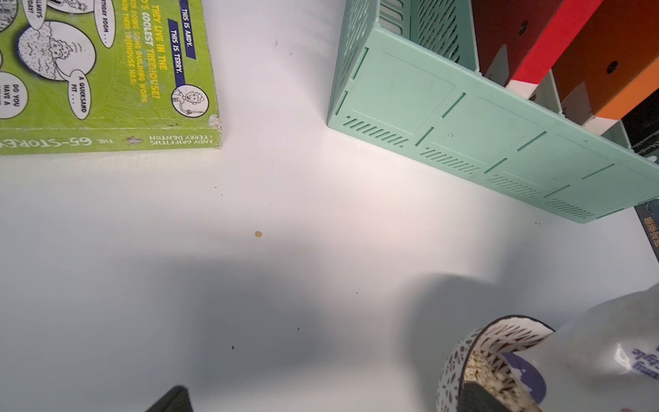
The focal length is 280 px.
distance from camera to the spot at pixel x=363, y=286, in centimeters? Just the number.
20.8

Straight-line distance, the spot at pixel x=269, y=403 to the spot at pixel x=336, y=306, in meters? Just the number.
0.069

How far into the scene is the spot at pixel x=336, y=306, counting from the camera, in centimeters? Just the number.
19.5

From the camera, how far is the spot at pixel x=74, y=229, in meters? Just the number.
0.160

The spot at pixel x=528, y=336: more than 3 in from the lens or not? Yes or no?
Yes

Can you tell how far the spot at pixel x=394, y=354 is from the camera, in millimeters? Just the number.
195

